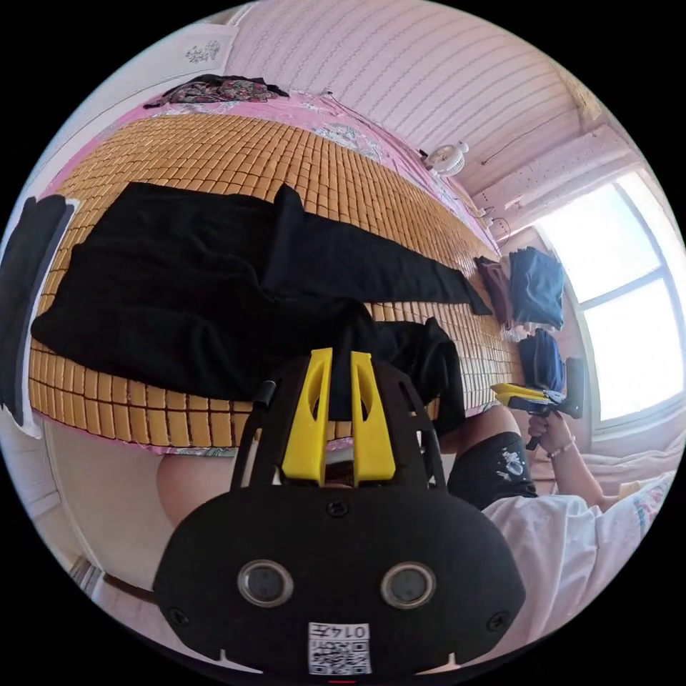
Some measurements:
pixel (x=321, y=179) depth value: 33 centimeters
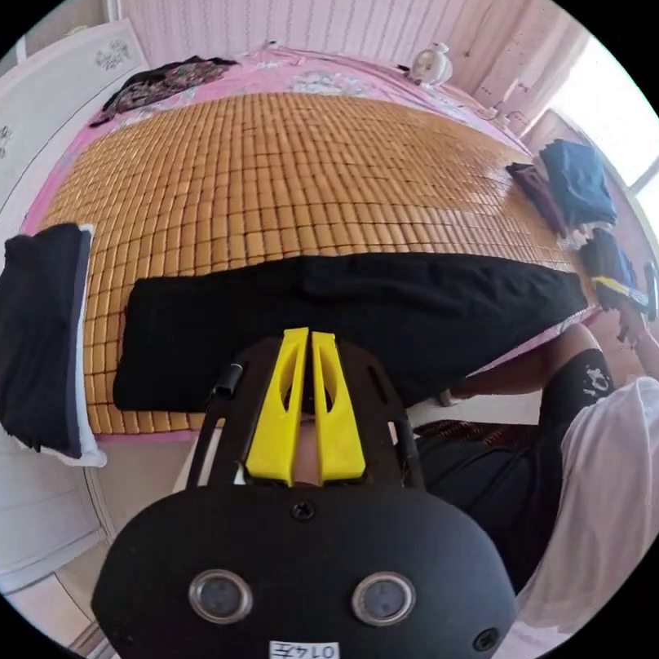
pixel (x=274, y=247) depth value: 28 centimeters
